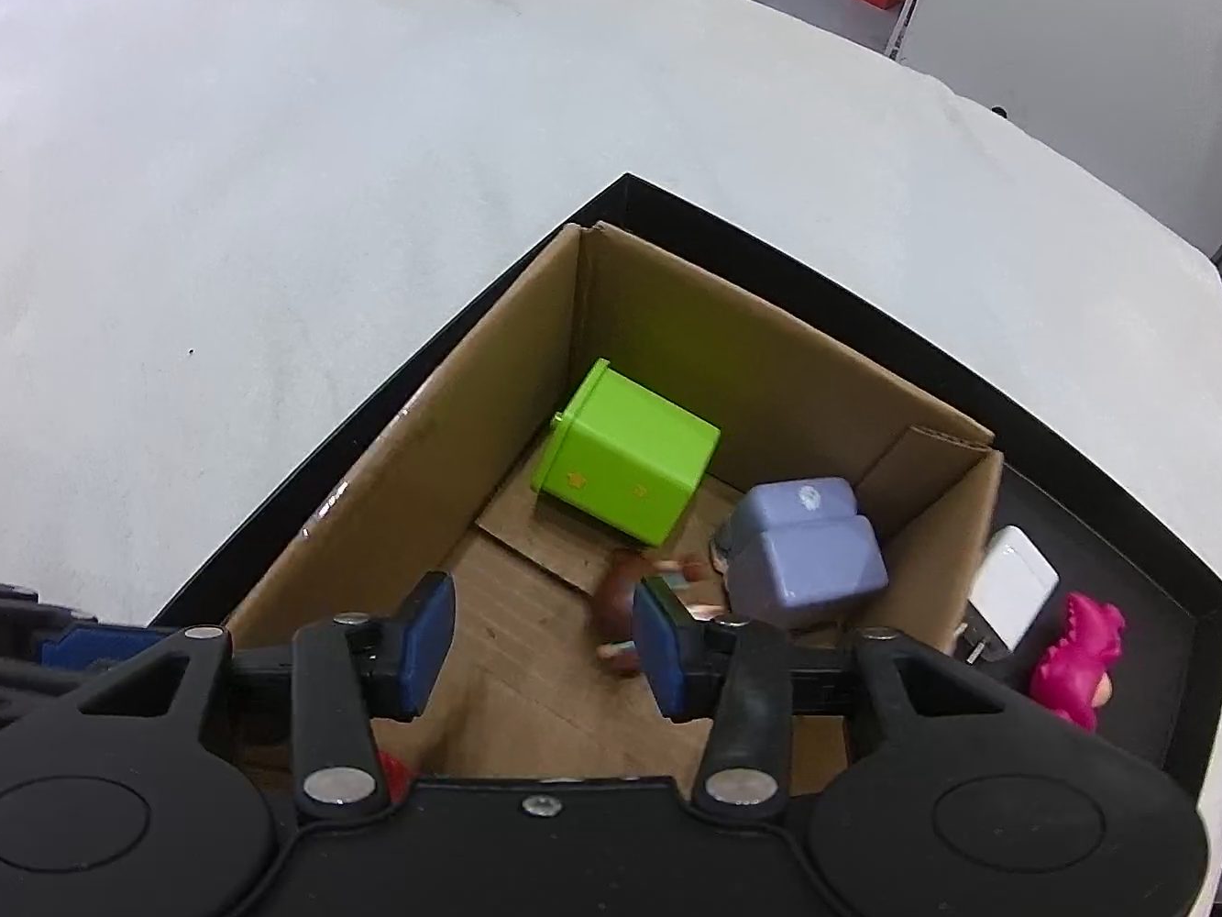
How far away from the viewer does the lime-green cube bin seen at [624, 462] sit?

That's 22.3 cm.

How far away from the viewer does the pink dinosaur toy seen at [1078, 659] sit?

That's 21.1 cm.

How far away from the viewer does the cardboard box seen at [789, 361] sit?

That's 20.7 cm.

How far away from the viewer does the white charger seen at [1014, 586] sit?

That's 23.7 cm.

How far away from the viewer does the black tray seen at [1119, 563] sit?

That's 25.9 cm.

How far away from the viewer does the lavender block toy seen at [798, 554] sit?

That's 20.9 cm.

